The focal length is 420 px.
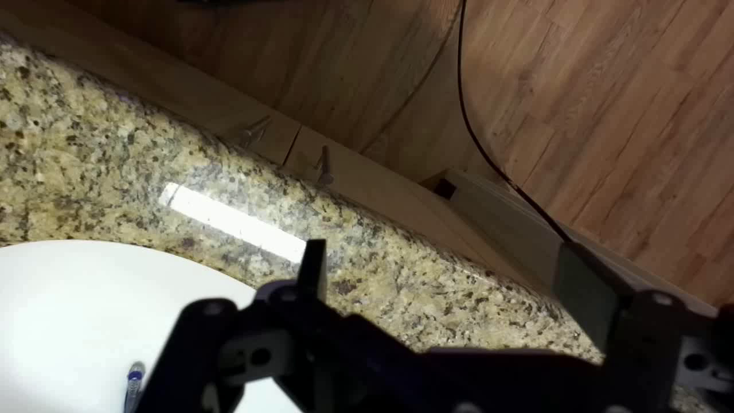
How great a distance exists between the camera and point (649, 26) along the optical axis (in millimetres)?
1097

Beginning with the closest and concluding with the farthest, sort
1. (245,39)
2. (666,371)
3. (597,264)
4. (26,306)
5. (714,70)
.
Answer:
1. (666,371)
2. (597,264)
3. (26,306)
4. (245,39)
5. (714,70)

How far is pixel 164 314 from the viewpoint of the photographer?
393 millimetres

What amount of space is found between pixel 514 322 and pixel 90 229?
36.9 centimetres

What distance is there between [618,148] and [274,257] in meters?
1.167

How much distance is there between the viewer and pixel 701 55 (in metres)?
1.129

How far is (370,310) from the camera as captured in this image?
0.375 metres

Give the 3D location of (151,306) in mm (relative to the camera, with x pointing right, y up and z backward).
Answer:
(-197, -90, -386)

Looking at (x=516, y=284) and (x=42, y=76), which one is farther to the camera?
(x=516, y=284)

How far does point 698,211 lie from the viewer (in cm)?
127.0

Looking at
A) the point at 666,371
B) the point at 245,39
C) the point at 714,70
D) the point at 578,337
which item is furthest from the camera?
the point at 714,70

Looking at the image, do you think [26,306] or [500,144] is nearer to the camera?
[26,306]

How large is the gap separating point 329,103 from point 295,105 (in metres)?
0.088

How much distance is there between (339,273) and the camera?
1.184 ft

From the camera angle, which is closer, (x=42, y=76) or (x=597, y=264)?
(x=597, y=264)

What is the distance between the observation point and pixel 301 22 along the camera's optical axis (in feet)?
3.361

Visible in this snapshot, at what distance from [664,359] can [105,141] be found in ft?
1.137

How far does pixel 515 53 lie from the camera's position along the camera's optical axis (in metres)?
1.089

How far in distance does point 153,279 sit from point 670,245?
1.456 metres

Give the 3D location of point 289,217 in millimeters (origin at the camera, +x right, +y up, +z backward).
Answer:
(-62, -7, -341)

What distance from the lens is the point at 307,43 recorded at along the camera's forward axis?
1039 millimetres

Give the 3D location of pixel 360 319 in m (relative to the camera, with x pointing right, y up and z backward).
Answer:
(-0.001, -0.025, -0.096)

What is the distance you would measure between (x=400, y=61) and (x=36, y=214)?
912 mm
